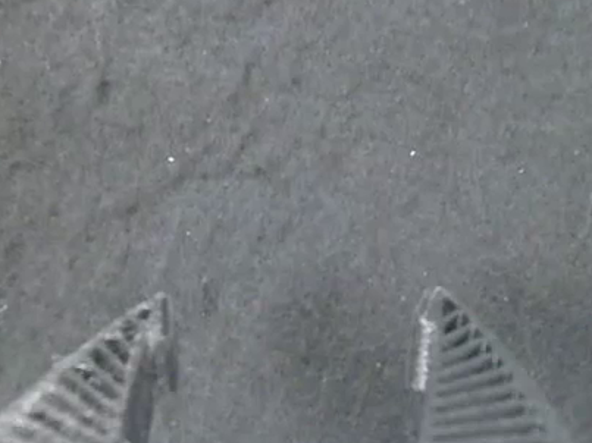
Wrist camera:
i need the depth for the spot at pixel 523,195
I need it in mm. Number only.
168
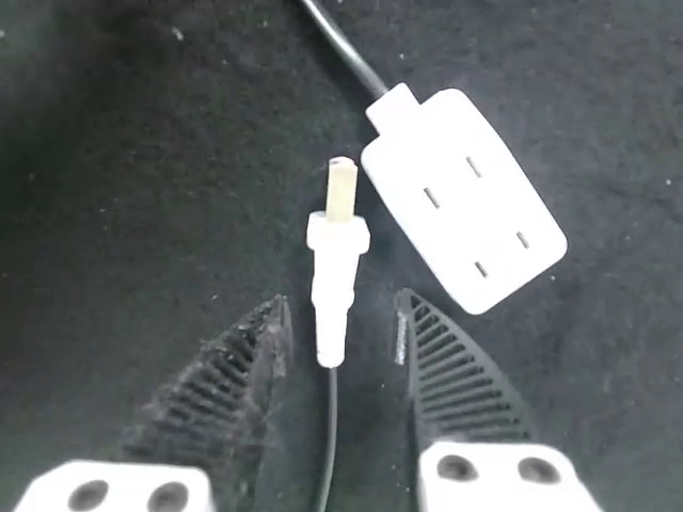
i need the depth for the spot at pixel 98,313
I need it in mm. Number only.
132
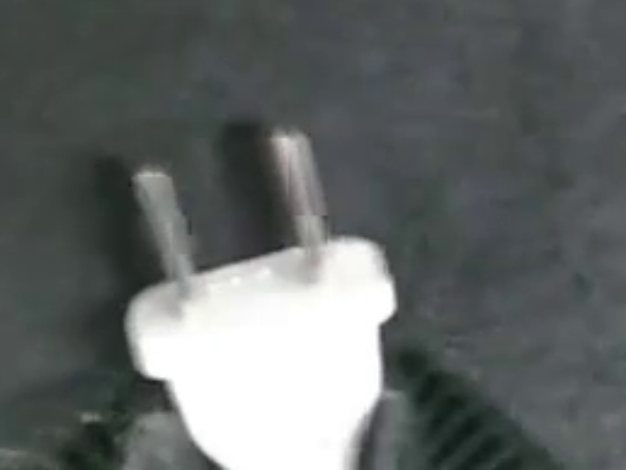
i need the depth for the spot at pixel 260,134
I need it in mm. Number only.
106
